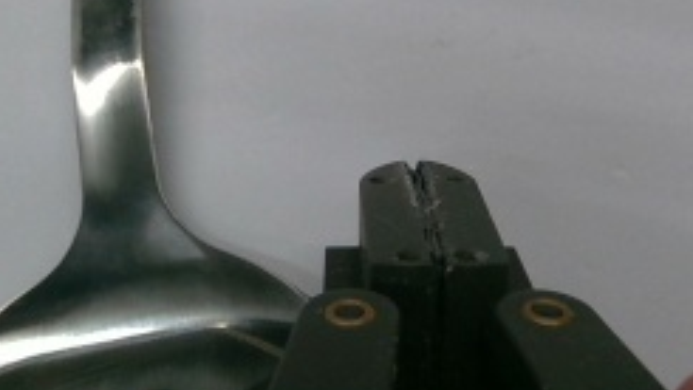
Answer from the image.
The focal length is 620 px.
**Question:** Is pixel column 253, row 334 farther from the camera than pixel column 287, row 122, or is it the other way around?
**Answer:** Pixel column 287, row 122.

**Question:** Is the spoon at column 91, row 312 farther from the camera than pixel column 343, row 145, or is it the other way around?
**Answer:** Pixel column 343, row 145.

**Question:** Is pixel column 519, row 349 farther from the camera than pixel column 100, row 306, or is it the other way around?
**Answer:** Pixel column 100, row 306.

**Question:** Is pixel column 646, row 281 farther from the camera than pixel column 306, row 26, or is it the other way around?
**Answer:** Pixel column 306, row 26.

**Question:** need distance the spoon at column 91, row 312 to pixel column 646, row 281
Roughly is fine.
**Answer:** Around 11 centimeters.

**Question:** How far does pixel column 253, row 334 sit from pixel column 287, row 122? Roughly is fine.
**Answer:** Around 6 centimeters.

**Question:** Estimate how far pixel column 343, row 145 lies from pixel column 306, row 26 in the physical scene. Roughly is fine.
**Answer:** Around 3 centimeters.

